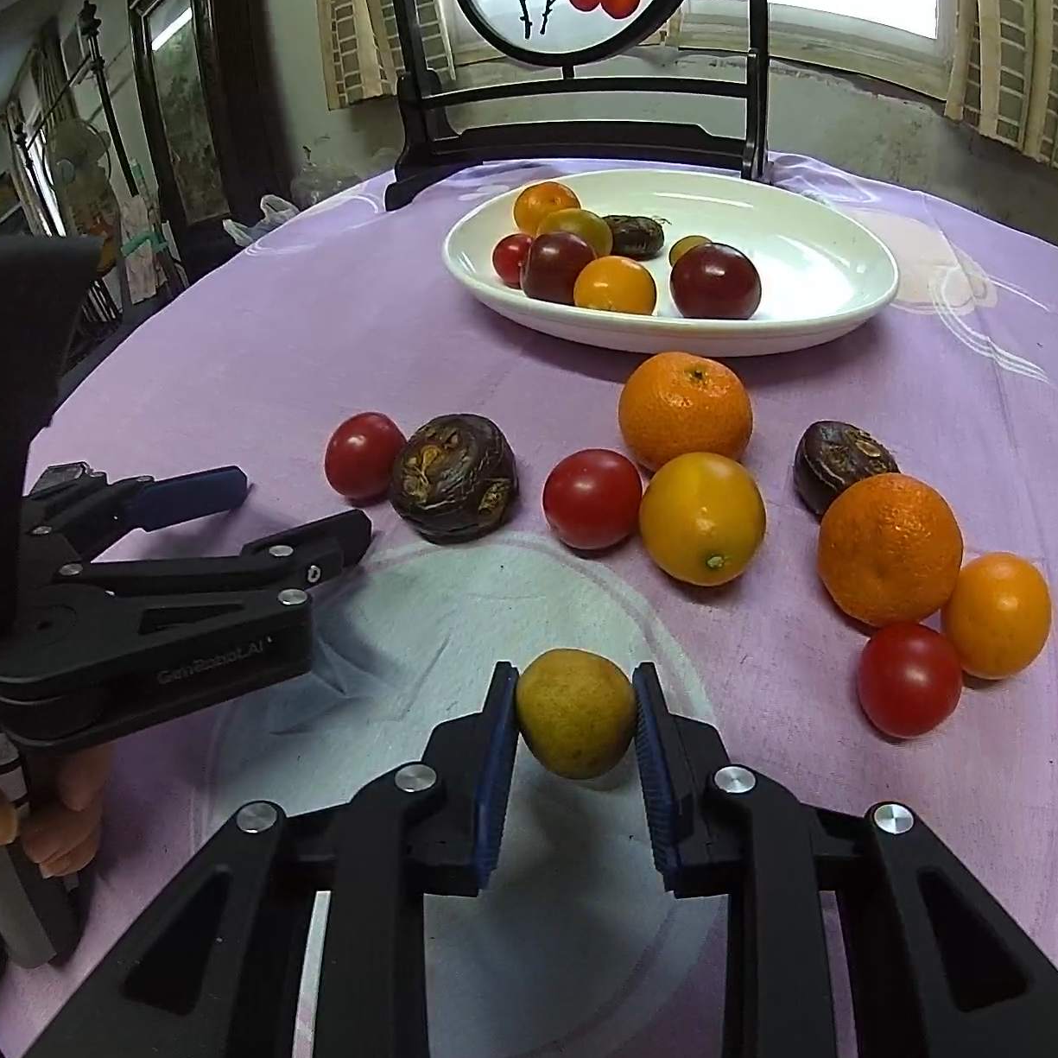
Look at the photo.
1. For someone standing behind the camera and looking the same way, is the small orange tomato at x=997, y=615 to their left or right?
right
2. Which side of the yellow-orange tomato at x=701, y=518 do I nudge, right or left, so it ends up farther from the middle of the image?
left
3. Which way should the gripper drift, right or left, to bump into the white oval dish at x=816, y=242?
right
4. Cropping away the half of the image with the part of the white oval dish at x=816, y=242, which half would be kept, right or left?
left
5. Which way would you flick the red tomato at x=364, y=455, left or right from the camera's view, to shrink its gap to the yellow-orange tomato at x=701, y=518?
right
